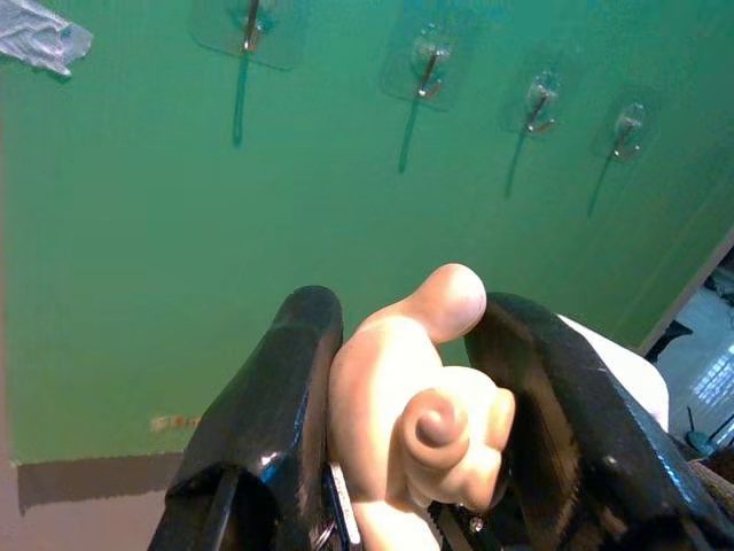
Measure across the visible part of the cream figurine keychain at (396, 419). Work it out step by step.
Real size ≈ 3.0 cm
Edges: (328, 438), (505, 390)
Apparent size = √((505 − 328)² + (438 − 390)²) = 183 px
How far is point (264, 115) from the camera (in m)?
0.254
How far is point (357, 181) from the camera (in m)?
0.299
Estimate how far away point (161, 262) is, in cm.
27.4
